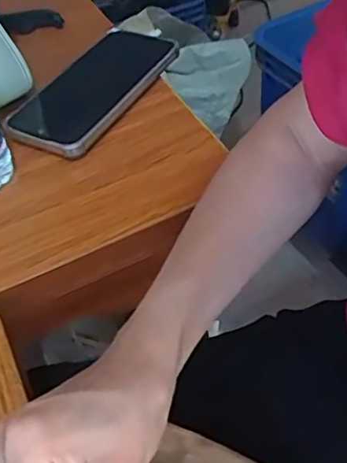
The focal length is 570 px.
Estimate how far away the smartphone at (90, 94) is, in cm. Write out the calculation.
Edge pixels: (35, 147), (163, 38)
Real span parallel to the image plane ≈ 14.9 cm
Span in the image = sqrt((163 - 35)^2 + (147 - 38)^2) = 168 px
Distance from the camera = focal length * real span / span in the image = 570 * 14.9 / 168 = 50.6 cm
